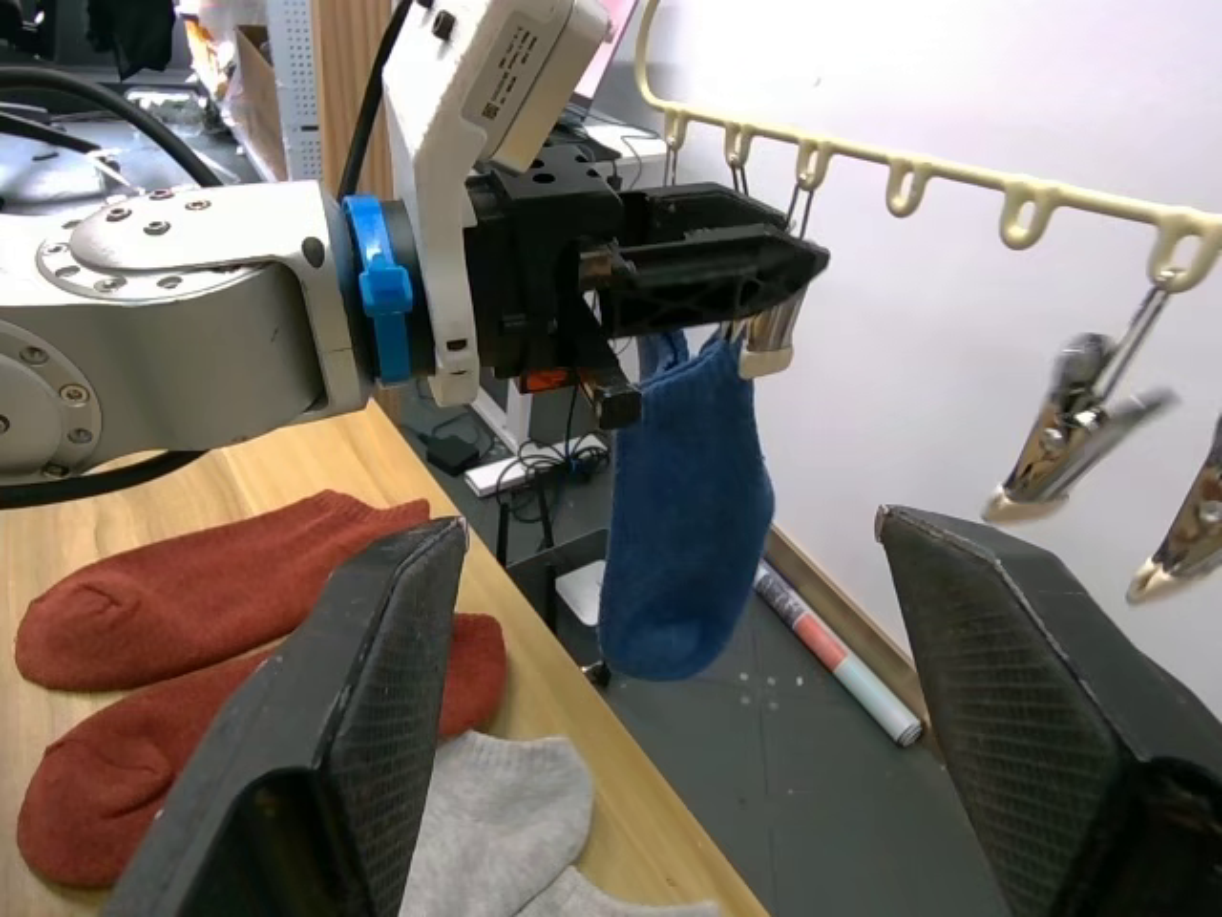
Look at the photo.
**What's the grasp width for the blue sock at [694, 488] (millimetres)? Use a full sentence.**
The blue sock at [694, 488] is approximately 72 mm in width.

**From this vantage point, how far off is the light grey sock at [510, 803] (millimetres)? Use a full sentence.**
By my estimate, the light grey sock at [510, 803] is 311 mm from the camera.

